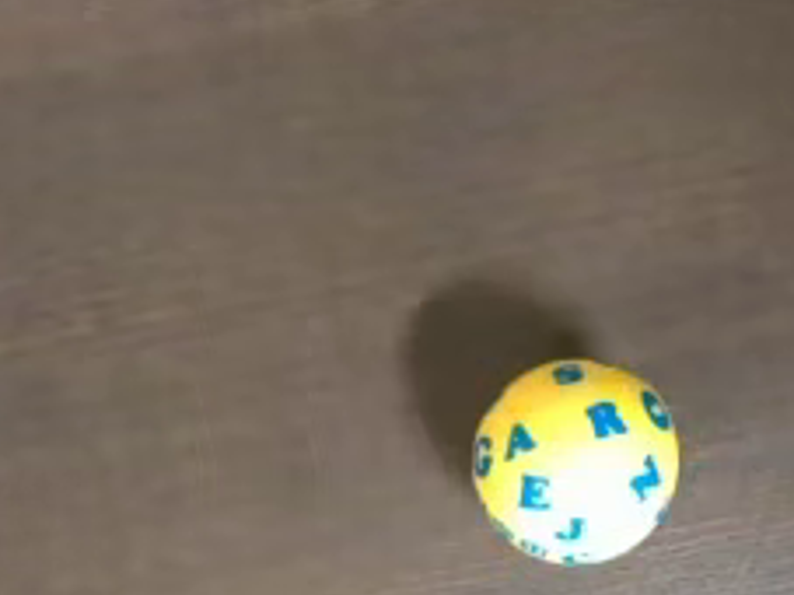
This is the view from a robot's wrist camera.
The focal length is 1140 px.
Edge to edge, the ball seen at (578, 428) spans 2.5 in.
The ball seen at (578, 428) is at a depth of 13.5 in.
